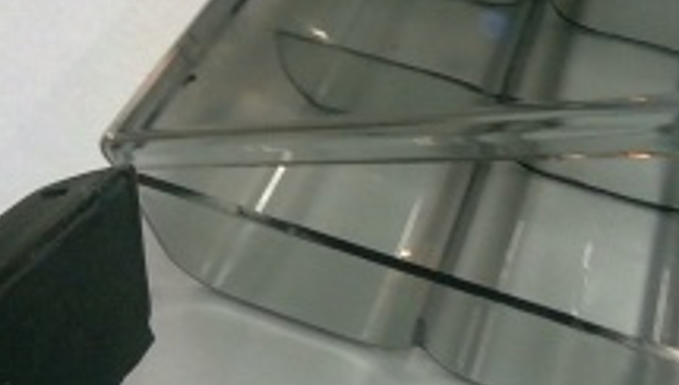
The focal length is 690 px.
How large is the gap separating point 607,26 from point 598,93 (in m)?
0.027

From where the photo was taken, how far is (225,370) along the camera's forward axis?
0.156m

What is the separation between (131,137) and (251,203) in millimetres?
50

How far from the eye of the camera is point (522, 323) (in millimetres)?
115

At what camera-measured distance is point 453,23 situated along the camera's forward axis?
0.693ft

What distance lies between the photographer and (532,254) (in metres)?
0.166

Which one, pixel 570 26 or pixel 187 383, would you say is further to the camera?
pixel 570 26

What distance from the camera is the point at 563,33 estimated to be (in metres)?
0.206

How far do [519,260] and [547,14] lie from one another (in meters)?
0.087

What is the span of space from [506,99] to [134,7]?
12.3 cm

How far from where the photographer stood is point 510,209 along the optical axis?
0.174 meters

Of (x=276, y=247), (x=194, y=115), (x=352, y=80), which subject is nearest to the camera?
(x=276, y=247)

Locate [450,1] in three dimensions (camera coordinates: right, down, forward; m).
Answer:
(0.036, -0.062, 0.217)

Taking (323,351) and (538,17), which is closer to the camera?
(323,351)

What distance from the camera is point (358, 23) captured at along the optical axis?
0.703 ft

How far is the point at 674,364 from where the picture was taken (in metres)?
0.105

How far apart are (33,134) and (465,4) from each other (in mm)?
134

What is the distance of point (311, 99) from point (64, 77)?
0.248 ft

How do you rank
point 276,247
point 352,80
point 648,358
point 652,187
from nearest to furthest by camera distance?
point 648,358, point 276,247, point 652,187, point 352,80

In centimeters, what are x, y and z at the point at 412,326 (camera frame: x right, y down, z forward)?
(1.5, 2.7, 13.7)

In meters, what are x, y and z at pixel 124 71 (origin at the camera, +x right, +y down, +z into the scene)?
(-0.063, -0.036, 0.209)

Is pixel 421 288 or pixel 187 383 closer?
pixel 421 288

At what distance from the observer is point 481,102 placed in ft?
0.624
